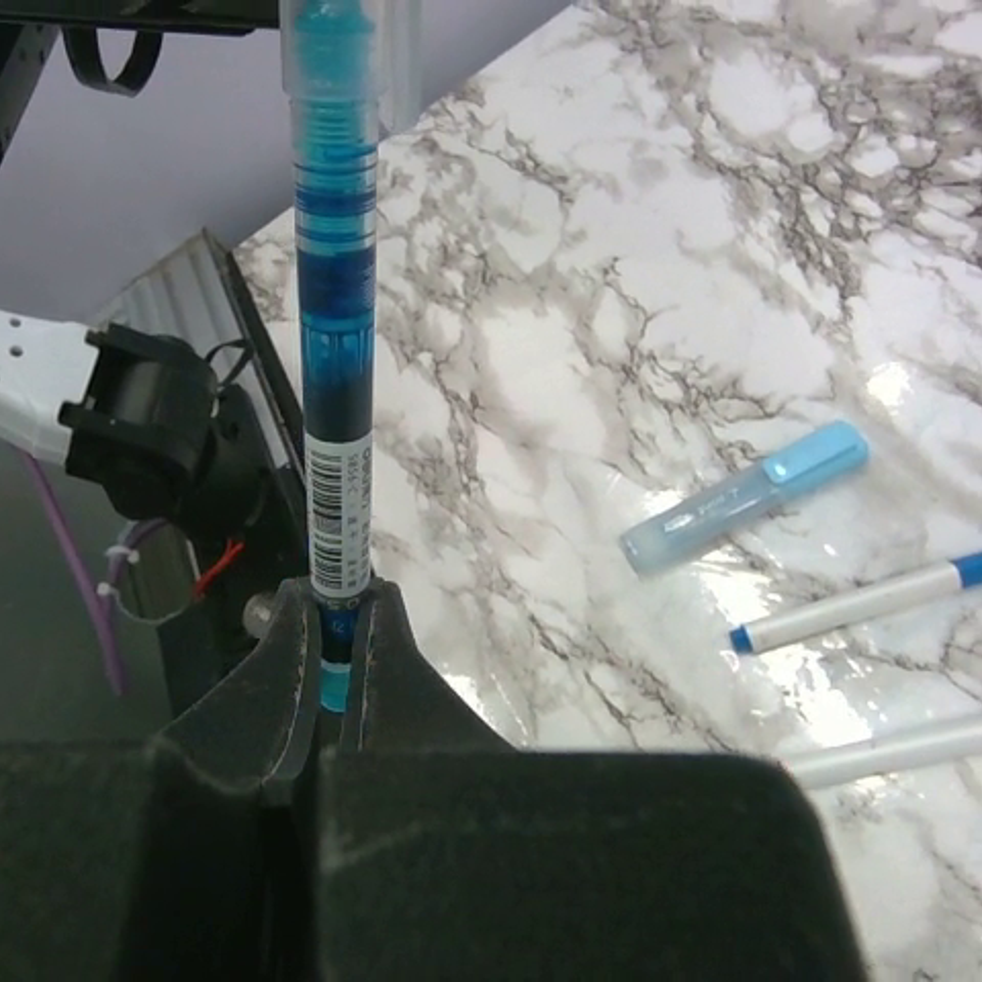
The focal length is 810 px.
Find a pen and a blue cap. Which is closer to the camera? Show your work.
Pen: at (923, 584), depth ≈ 33.2 cm
Blue cap: at (833, 451), depth ≈ 36.6 cm
Compare the depths: 33.2 < 36.6
Closer to the camera: pen
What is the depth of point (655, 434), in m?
0.426
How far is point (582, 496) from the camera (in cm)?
42.9
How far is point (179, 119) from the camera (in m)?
0.620
